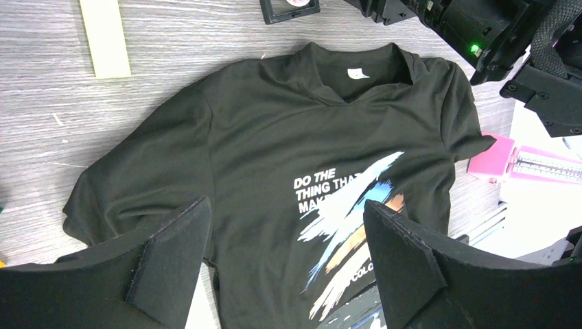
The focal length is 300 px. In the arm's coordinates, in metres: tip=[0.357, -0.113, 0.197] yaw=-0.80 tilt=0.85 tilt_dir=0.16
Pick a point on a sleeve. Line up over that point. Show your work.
Sleeve: pixel (152, 174)
Going straight down, the gripper lands at: (192, 154)
Error right in the picture ≈ -0.039 m
Error up in the picture ≈ -0.013 m
Picture right, in the arm's axes = (cos(yaw), sin(yaw)) = (cos(-0.80), sin(-0.80)) = (0.697, -0.717)
Picture up, in the arm's axes = (-sin(yaw), cos(yaw)) = (0.717, 0.697)
Move = error right × picture right + error up × picture up = -0.039 × (0.697, -0.717) + (-0.013) × (0.717, 0.697) = (-0.037, 0.019) m
New position = tip + move = (0.357, -0.113) + (-0.037, 0.019) = (0.320, -0.094) m
Length of the move = √((-0.037)² + 0.019²) = 0.042 m
Lined up before the move (within 0.02 m)? 0.042 ≥ 0.02, so no
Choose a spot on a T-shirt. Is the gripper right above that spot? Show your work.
T-shirt: pixel (316, 130)
Going straight down, the gripper lands at: (192, 154)
Error right in the picture ≈ 0.157 m
Error up in the picture ≈ 0.014 m
Picture right, in the arm's axes = (cos(yaw), sin(yaw)) = (cos(-0.80), sin(-0.80)) = (0.697, -0.717)
Picture up, in the arm's axes = (-sin(yaw), cos(yaw)) = (0.717, 0.697)
Move = error right × picture right + error up × picture up = 0.157 × (0.697, -0.717) + 0.014 × (0.717, 0.697) = (0.119, -0.103) m
New position = tip + move = (0.357, -0.113) + (0.119, -0.103) = (0.476, -0.216) m
Length of the move = √(0.119² + (-0.103)²) = 0.157 m
Lined up (within 0.02 m)? 0.157 ≥ 0.02, so no
